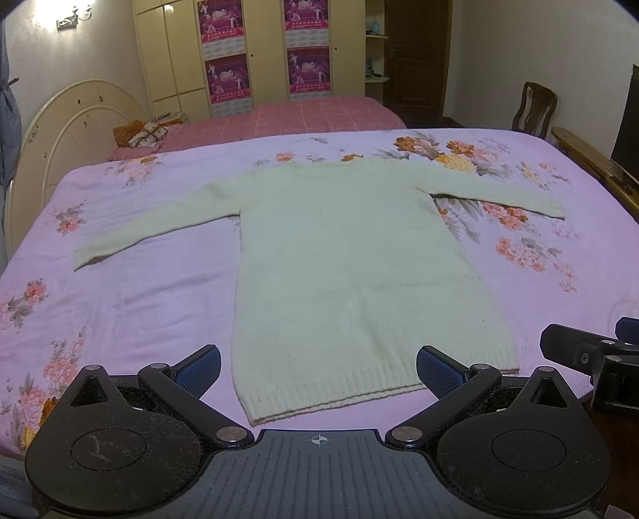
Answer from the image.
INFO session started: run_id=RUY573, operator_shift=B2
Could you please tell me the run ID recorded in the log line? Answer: RUY573
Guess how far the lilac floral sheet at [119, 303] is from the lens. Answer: 0.429 metres
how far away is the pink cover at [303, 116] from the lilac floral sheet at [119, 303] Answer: 1.801 metres
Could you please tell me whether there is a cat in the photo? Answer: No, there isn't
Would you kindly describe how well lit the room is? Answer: Fairly well lit indoors
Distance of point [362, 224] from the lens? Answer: 0.548 metres
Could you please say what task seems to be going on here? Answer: The robot seems to be about to fold a garment that is laid out flat.
